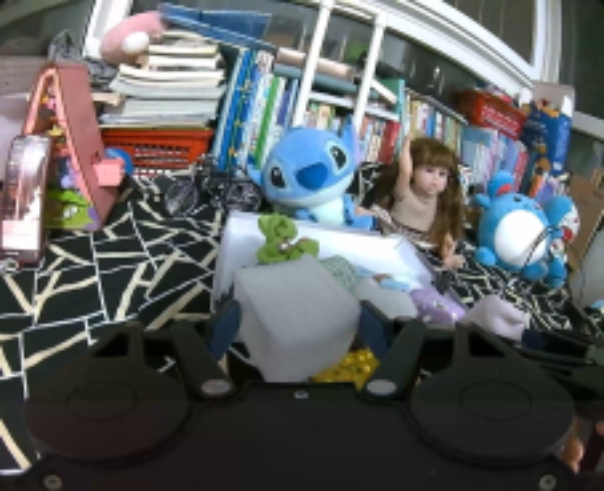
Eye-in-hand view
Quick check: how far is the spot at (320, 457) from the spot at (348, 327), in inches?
4.0 in
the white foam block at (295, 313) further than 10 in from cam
No
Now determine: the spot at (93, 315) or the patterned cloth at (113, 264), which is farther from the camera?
The patterned cloth at (113, 264)
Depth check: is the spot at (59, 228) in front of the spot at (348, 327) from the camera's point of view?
No
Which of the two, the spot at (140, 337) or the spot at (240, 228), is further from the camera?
The spot at (240, 228)
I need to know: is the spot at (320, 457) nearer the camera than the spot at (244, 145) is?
Yes
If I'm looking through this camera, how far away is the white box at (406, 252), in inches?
17.9 in
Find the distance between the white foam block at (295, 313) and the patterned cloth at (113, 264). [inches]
10.2 in
